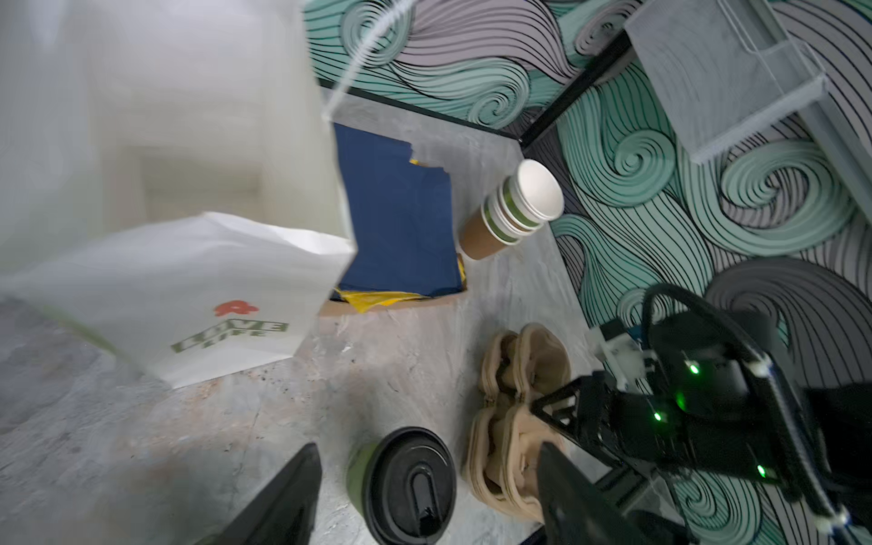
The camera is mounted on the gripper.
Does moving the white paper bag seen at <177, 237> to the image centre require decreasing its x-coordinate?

No

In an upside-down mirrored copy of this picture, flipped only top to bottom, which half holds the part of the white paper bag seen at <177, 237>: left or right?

Left

